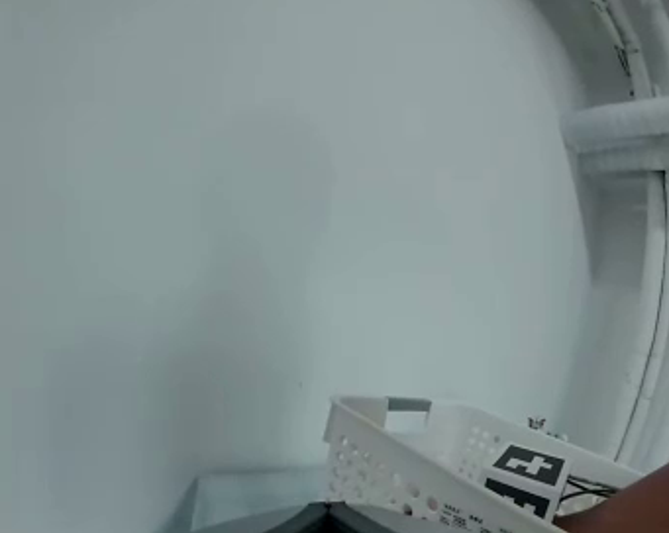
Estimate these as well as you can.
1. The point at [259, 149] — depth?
approx. 49.0 cm
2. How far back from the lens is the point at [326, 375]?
approx. 52.2 cm
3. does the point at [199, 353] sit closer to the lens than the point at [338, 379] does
yes
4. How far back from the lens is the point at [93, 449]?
approx. 31.8 cm
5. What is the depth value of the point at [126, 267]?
approx. 38.4 cm
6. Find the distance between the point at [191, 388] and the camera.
approx. 40.7 cm
